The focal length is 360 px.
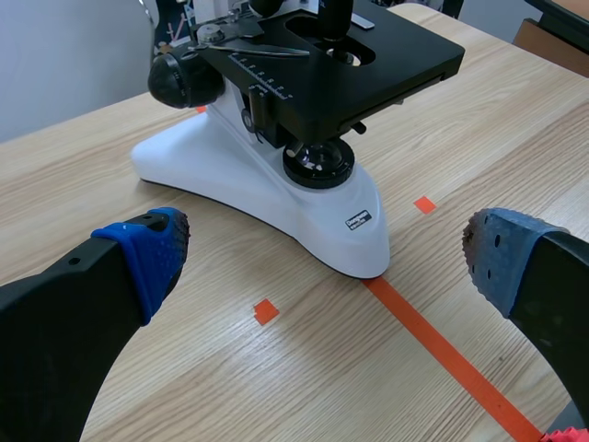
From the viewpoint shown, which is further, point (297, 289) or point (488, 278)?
point (297, 289)

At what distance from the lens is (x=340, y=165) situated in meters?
0.315

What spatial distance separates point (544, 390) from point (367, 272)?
166 millimetres

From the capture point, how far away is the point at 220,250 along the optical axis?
1.190 feet

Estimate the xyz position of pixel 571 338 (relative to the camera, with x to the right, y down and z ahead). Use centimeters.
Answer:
(6.1, 2.5, 8.0)

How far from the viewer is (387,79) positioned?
0.743ft

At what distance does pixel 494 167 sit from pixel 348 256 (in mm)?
258

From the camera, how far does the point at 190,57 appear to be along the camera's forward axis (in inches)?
11.26

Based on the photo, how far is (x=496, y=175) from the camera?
1.431 feet

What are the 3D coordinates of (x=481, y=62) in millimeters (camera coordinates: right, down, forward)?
(310, -279, 604)

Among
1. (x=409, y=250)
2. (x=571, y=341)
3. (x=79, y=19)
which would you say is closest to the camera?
(x=571, y=341)

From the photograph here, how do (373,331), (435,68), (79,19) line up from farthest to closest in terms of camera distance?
(79,19), (373,331), (435,68)

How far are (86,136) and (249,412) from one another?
1.329ft

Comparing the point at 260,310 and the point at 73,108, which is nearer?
the point at 260,310

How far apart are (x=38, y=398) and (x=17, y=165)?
48.3 centimetres

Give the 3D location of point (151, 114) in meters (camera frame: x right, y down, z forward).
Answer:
(-0.203, -0.157, 0.500)

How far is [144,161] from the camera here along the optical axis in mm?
394

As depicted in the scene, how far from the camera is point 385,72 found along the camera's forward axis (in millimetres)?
231

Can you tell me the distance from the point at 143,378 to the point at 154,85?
0.238m

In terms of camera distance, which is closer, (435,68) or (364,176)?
(435,68)

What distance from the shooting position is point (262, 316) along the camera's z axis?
321mm

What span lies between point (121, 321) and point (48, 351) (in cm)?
2.2

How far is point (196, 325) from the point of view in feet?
1.032
